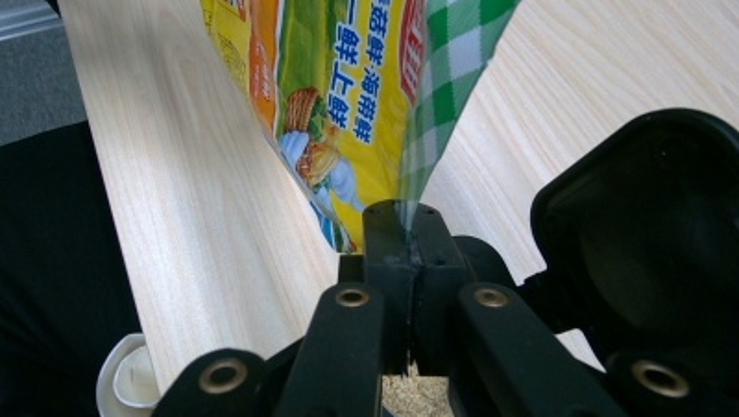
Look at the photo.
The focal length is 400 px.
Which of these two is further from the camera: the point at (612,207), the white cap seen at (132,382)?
the white cap seen at (132,382)

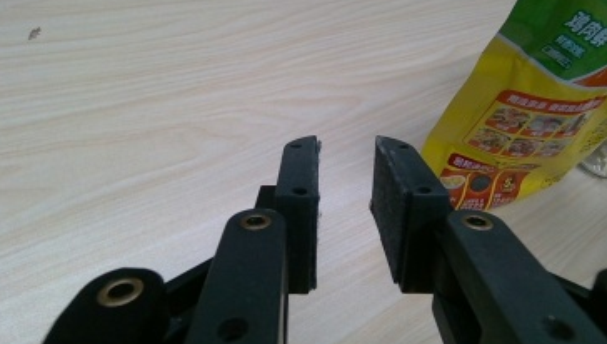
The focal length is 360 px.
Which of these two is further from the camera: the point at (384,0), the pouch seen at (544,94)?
the point at (384,0)

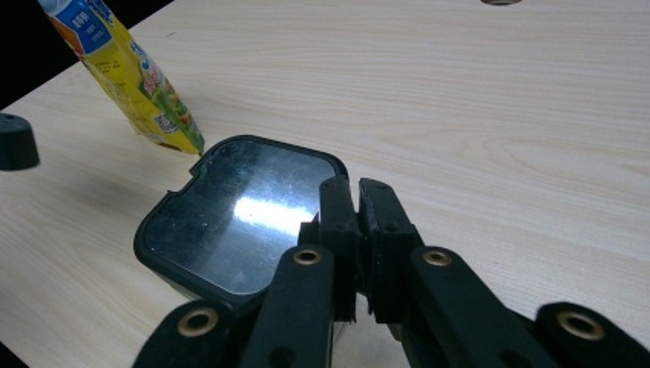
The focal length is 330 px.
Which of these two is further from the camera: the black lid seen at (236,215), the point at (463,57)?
the point at (463,57)

